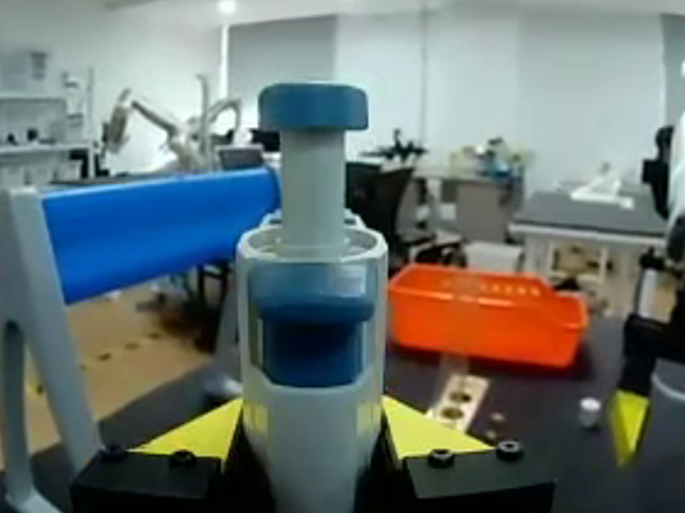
Prompt: What's the z-distance of the surface at (205, 288) from the camera? Give it in feet. Round it. Tell me briefly.
Response: 9 feet or so.

Prompt: how far between the surface at (205, 288) and the surface at (175, 94)
Give it in feet. Round it. Tell me briefly.
Response: ~13 feet

Prompt: I want to know how far the surface at (524, 47) is from the surface at (575, 315). Give it in feet. Round it. Tell me briefly.
Response: About 16 feet apart.

